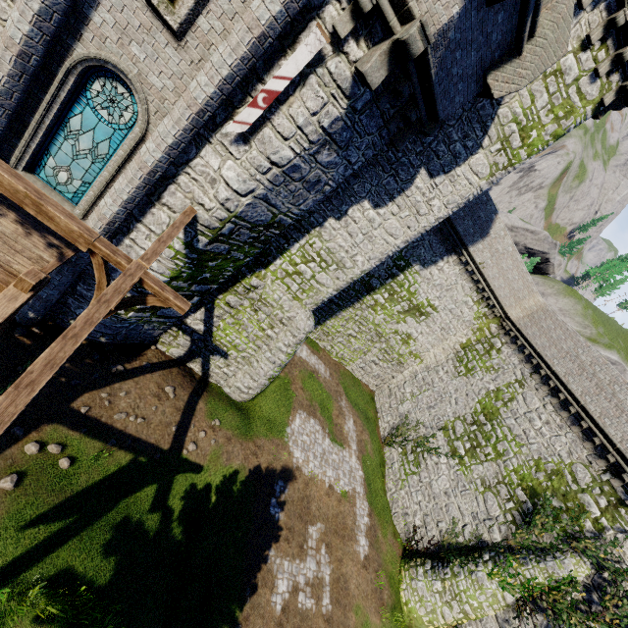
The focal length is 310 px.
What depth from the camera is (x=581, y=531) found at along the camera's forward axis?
15.6 metres

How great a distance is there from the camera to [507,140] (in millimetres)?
10859

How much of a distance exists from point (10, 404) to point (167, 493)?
9.83 metres

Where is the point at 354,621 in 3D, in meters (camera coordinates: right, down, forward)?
(1.92, 14.50, 14.80)

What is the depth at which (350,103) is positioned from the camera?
24.7 feet

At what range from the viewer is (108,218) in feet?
27.4

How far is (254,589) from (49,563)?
7579mm

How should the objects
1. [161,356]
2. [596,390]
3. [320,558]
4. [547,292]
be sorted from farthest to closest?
[547,292]
[596,390]
[320,558]
[161,356]

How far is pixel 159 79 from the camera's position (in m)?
7.04

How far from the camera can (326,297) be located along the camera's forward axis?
14.8 metres

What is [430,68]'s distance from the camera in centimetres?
707

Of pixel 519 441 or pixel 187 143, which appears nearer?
pixel 187 143

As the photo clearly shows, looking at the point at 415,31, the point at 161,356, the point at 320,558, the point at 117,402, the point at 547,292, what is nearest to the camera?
the point at 415,31

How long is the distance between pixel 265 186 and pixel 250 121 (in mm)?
1686

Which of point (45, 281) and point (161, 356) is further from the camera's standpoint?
point (161, 356)

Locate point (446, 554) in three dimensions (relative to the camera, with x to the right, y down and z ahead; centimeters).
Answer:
(767, 1391, 1812)

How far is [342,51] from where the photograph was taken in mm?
6805

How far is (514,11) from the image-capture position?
682 centimetres

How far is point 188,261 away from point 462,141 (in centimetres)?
1014

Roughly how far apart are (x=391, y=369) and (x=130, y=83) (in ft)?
86.8

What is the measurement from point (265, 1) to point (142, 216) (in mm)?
5858

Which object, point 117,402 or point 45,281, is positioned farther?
point 117,402

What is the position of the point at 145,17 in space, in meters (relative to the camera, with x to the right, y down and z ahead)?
(-3.44, -6.07, 6.42)
